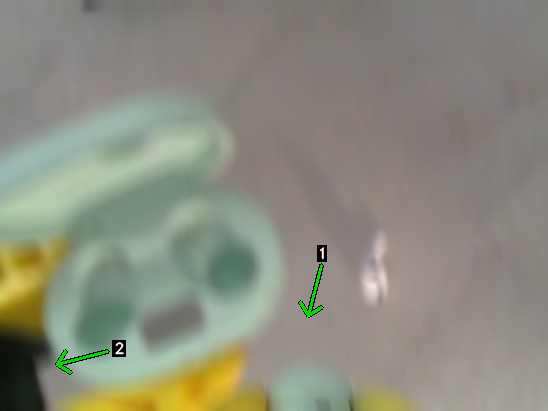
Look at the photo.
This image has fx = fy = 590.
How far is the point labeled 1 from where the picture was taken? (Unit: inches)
12.7
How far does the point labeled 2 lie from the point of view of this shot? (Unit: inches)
15.3
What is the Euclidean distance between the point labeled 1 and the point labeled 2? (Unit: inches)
7.0
